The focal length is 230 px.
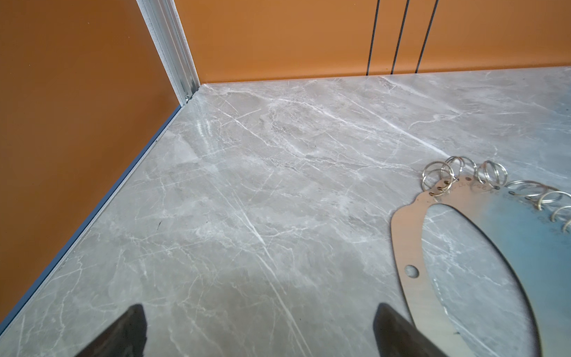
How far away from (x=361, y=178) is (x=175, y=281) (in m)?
0.191

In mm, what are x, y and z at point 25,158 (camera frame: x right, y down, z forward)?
(-261, -19, 208)

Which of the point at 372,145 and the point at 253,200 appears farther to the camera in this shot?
the point at 372,145

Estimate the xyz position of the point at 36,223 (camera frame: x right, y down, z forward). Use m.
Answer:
(-0.259, 0.044, 0.215)

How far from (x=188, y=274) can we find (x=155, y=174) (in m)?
0.142

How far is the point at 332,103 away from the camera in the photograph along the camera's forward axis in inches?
13.25

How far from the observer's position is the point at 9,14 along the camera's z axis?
195 mm

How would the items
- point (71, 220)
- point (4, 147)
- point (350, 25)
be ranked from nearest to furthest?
point (4, 147)
point (71, 220)
point (350, 25)

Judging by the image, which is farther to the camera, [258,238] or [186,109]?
[186,109]

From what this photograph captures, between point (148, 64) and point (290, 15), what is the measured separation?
0.791 ft

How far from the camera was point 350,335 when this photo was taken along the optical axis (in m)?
0.153

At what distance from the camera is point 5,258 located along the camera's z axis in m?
0.190

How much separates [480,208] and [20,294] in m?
0.419

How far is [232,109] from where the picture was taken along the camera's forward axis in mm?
356

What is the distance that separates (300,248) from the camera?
195mm

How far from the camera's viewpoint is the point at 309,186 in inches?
9.39

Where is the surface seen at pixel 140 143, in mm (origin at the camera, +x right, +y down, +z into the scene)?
(-229, -51, 348)

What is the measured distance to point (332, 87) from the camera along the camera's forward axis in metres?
0.367

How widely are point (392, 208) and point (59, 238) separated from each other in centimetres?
34.7

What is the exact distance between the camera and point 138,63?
1.139 feet

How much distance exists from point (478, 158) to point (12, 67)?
1.488ft

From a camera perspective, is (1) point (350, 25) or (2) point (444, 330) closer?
(2) point (444, 330)

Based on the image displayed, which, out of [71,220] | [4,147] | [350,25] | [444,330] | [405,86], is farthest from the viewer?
[350,25]
